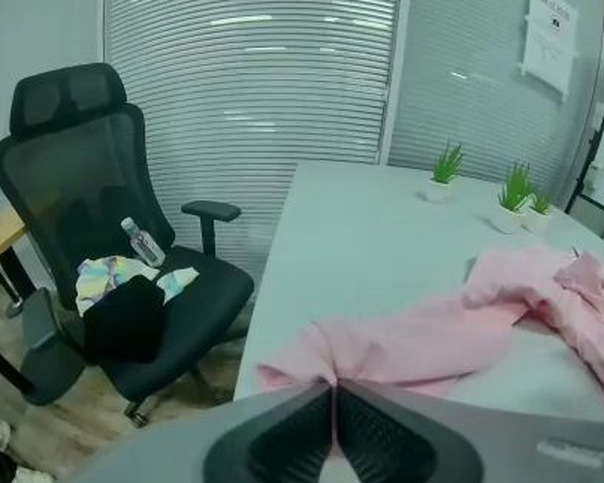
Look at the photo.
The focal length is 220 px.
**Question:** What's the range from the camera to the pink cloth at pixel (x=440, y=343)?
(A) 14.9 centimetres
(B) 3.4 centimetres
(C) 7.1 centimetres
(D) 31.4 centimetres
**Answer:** A

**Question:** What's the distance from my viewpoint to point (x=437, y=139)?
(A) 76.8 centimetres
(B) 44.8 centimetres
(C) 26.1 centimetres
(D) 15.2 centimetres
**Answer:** A

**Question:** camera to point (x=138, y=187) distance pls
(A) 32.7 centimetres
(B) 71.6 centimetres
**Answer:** B

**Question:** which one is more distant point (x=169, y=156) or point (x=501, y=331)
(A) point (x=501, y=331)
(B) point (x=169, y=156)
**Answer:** B

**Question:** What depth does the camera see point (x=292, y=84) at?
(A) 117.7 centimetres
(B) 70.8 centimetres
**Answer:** B

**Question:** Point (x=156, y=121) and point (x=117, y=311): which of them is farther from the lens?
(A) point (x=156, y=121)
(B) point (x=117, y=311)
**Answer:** A

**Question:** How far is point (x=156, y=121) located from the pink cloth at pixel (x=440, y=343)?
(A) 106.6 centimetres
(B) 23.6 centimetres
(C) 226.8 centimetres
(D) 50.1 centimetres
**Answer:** A

